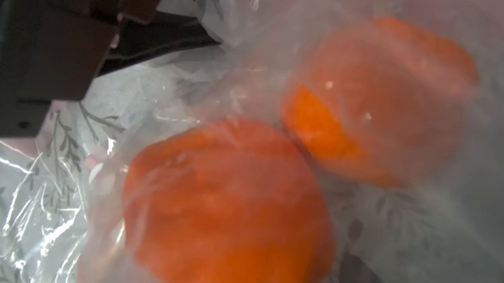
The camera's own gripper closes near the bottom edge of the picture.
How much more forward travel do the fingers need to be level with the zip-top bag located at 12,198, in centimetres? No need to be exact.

About 5 cm along the axis.

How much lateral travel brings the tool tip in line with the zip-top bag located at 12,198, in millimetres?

It's 133 mm to the left.

